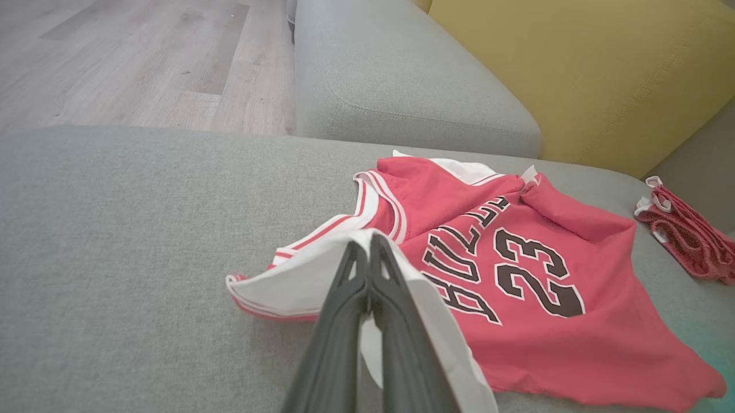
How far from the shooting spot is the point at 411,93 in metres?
0.578

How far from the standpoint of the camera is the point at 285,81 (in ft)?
4.059

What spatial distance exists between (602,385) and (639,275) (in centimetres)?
19.3

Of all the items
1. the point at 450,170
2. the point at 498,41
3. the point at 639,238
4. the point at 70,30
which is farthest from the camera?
the point at 70,30

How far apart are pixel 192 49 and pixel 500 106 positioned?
4.354 feet

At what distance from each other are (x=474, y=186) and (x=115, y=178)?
0.358 metres

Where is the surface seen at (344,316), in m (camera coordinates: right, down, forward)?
(-0.006, 0.025, 0.070)

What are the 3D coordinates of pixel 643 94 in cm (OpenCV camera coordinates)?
(56.9, -25.6, 54.5)

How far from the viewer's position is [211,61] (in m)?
1.190

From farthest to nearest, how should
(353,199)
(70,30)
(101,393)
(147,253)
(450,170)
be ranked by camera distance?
(70,30)
(450,170)
(353,199)
(147,253)
(101,393)

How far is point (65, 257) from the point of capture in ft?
0.617

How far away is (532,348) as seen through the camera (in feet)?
0.647

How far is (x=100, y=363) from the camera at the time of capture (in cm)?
15.4

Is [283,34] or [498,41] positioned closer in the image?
[498,41]

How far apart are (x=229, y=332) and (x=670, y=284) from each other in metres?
0.483

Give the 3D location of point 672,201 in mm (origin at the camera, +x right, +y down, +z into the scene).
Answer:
(425, -25, 369)

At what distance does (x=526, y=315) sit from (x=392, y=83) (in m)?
0.508

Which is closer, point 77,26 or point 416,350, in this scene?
point 416,350

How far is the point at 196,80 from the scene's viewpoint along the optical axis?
1.060m

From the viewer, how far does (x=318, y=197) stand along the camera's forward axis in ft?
0.914

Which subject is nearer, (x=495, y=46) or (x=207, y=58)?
(x=495, y=46)

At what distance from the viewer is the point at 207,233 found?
0.224 meters

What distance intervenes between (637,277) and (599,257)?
93mm
